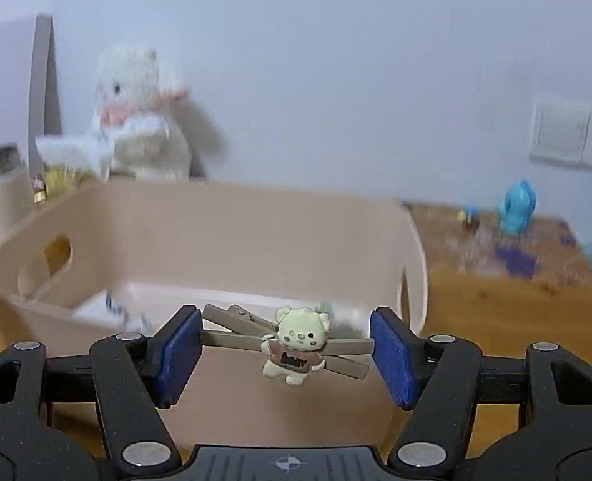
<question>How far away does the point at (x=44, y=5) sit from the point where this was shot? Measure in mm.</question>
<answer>660mm</answer>
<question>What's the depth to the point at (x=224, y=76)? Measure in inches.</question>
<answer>26.1in</answer>
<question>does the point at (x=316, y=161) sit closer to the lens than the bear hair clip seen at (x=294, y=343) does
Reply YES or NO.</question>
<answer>NO</answer>
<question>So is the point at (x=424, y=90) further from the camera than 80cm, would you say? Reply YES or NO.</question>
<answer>NO</answer>
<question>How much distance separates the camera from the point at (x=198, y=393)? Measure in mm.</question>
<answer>239mm</answer>
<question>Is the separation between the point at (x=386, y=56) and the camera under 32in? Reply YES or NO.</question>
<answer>YES</answer>
